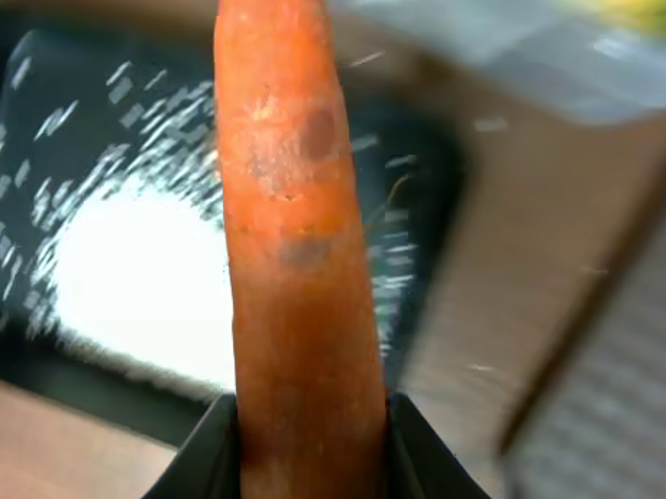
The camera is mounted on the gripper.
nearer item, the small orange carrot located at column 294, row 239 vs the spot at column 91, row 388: the small orange carrot located at column 294, row 239
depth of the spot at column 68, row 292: 27.2 cm
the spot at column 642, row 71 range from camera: 22.3 cm
